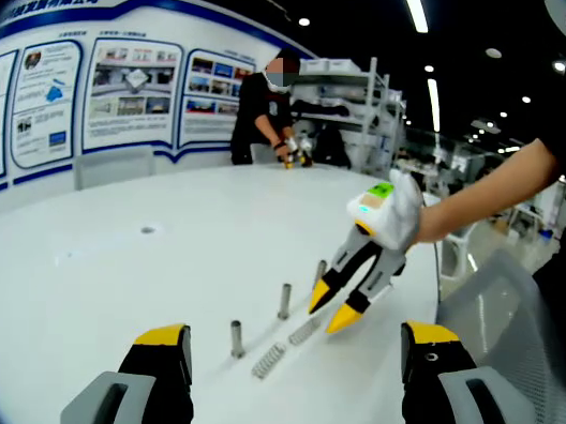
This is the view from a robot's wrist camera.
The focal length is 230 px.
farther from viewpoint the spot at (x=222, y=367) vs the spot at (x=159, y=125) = The spot at (x=159, y=125)
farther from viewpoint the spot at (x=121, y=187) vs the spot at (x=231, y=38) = The spot at (x=231, y=38)
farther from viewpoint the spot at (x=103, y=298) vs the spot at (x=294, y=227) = The spot at (x=294, y=227)
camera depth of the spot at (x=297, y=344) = 254 mm
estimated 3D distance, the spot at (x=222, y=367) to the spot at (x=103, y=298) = 223 mm
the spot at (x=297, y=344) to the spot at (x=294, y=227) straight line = 369 mm
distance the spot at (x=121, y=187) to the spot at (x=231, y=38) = 2315 mm
